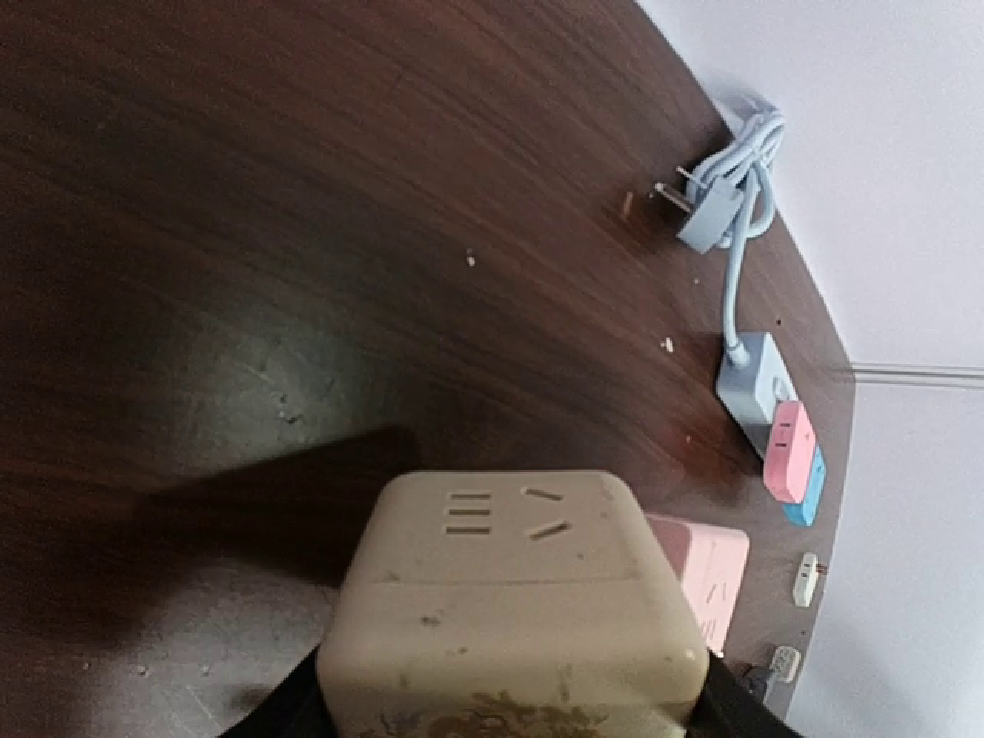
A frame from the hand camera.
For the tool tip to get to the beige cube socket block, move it 0 millimetres to the right, 30 millimetres up and 14 millimetres back.
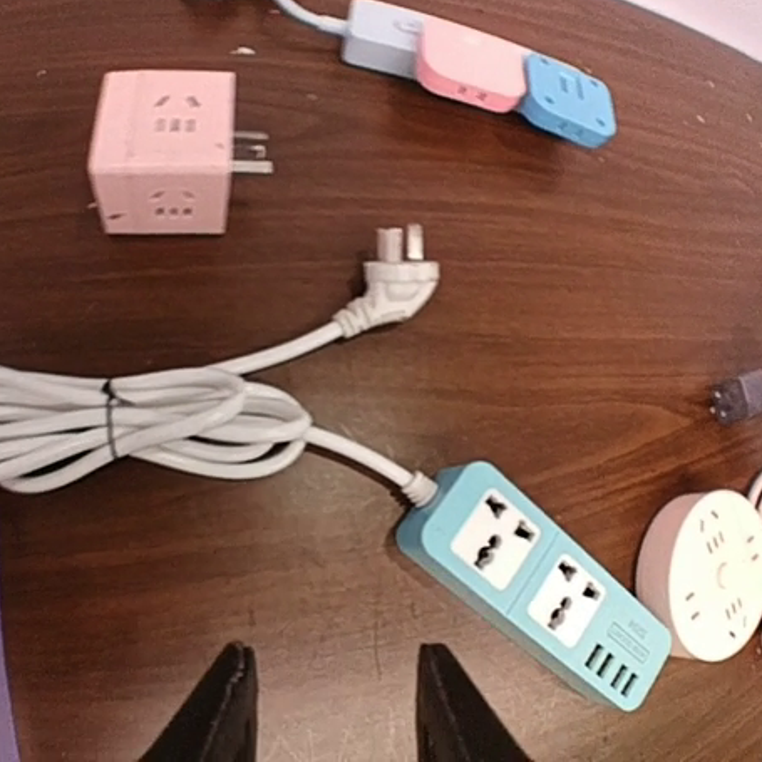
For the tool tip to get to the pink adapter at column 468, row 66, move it 75 millimetres to the right, 132 millimetres up and 275 millimetres forward.
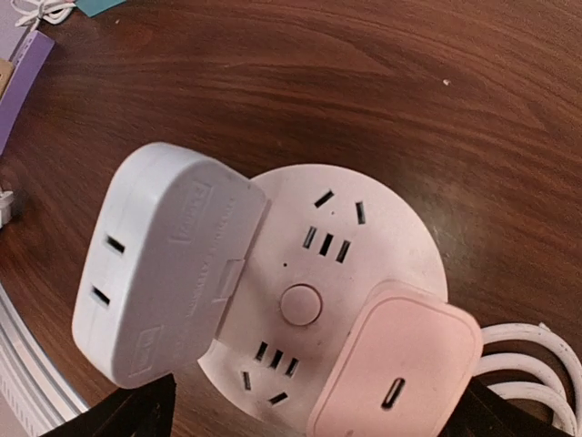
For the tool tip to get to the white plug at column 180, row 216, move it 26 millimetres to the left, 62 millimetres up and 5 millimetres back.
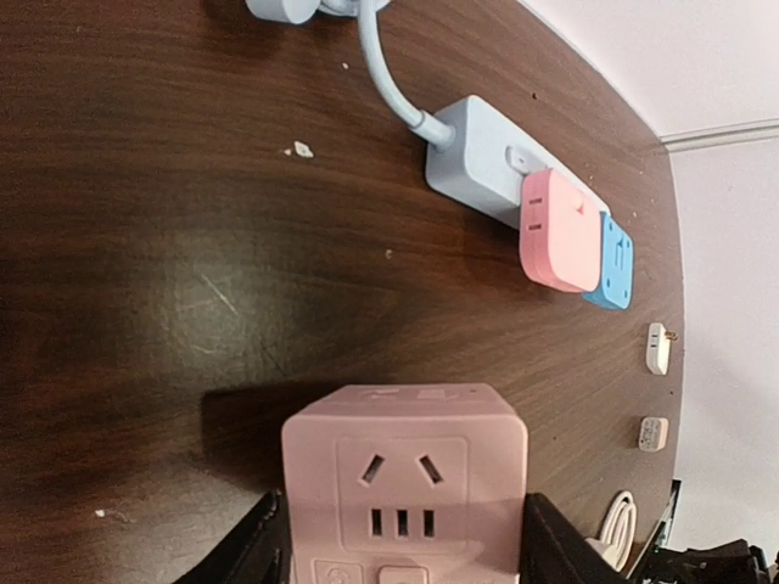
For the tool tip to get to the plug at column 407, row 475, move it 0 millimetres to the right, 20 millimetres up and 4 millimetres back.
